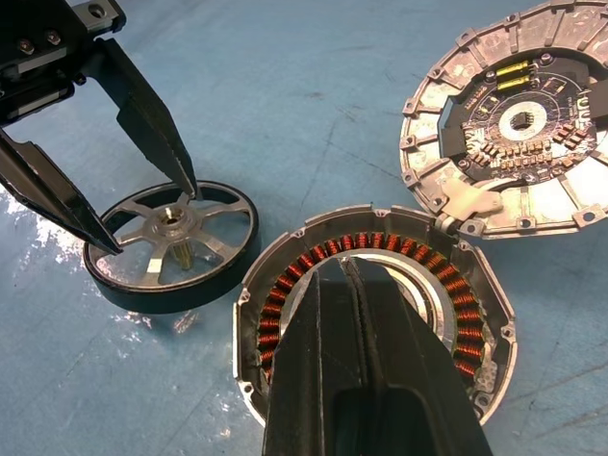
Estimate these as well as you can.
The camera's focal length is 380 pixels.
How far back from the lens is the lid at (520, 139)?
About 14.1 centimetres
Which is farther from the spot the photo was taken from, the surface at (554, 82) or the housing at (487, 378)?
The surface at (554, 82)
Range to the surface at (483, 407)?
About 11.3 centimetres
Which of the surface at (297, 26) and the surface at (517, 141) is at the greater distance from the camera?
The surface at (297, 26)
